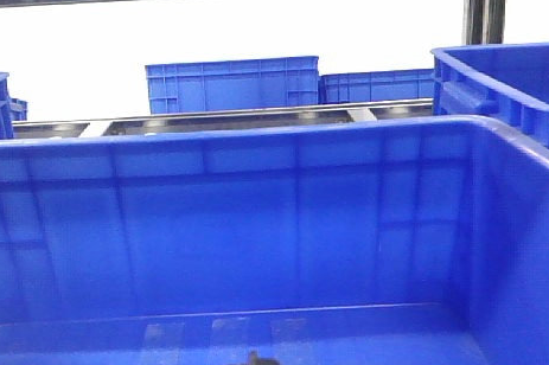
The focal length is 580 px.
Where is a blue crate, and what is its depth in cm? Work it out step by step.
Location: (282, 82)
Opposite edges: (148, 89), (317, 80)
Apparent size = √((317 - 148)² + (89 - 80)²) = 169 px
Actual size ≈ 43.1 cm
Distance from the camera = focal length × actual size / apparent size = 580 × 43.1 / 169 = 147.9 cm
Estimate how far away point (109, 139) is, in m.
0.441
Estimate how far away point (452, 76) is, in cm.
66.0
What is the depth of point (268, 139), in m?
0.436
